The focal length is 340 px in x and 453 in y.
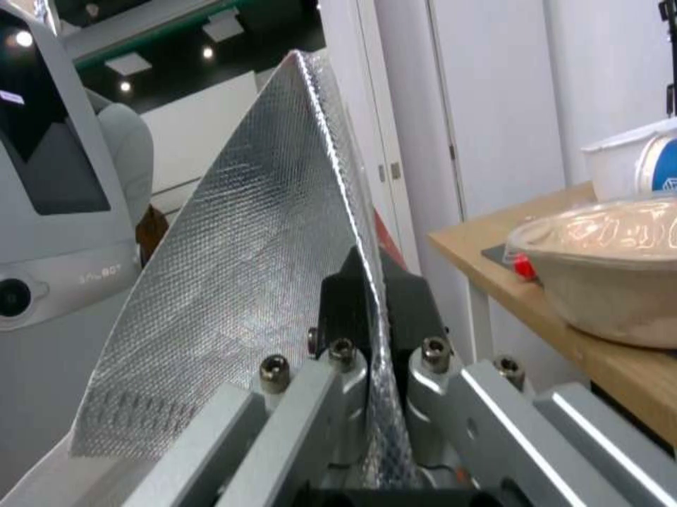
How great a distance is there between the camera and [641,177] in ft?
1.65

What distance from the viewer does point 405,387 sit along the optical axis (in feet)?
0.31

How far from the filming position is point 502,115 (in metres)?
1.24

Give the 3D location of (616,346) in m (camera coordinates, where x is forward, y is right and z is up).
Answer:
(0.259, 0.212, -0.053)

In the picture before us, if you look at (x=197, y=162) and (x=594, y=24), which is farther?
(x=197, y=162)

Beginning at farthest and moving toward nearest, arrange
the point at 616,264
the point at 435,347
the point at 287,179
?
the point at 616,264
the point at 287,179
the point at 435,347

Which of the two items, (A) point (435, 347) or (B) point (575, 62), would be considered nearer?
(A) point (435, 347)

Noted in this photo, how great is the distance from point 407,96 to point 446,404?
124.3cm

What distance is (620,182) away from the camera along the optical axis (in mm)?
568

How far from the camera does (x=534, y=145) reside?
1267 mm

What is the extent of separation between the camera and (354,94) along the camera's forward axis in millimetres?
1161

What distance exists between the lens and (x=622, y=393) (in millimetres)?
236

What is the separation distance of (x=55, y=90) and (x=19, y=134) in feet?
0.17

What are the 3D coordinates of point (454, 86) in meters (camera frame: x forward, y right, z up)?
(1.217, 0.411, 0.453)

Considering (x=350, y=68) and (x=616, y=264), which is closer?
(x=616, y=264)

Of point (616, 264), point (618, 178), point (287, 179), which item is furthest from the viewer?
point (618, 178)

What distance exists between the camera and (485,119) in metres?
1.24

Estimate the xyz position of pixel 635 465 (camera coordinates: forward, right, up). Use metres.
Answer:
(0.062, 0.054, -0.029)

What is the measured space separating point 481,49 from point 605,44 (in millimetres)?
362

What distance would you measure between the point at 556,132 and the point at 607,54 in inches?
10.64

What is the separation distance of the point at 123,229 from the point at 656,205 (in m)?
0.49

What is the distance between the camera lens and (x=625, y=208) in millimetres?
325

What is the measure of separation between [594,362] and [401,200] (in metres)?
0.90
